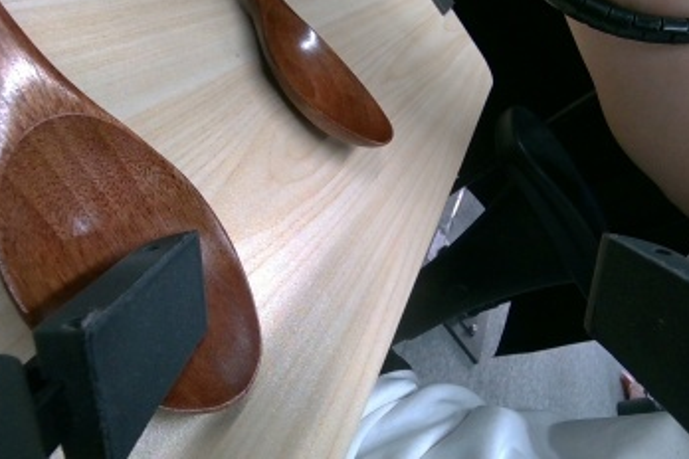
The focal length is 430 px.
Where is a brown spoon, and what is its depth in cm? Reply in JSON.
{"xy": [88, 194], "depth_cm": 7.2}
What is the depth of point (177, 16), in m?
0.137
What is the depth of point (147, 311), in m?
0.065
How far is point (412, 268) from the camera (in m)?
0.176
